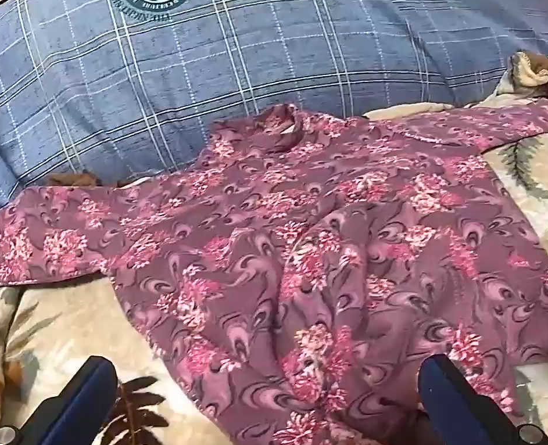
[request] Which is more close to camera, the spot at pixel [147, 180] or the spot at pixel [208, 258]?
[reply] The spot at pixel [208, 258].
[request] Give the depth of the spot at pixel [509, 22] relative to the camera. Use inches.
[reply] Approx. 22.0 inches.
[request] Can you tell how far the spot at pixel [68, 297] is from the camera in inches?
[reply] Approx. 12.7 inches.
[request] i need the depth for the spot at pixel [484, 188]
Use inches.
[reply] Approx. 12.3 inches.
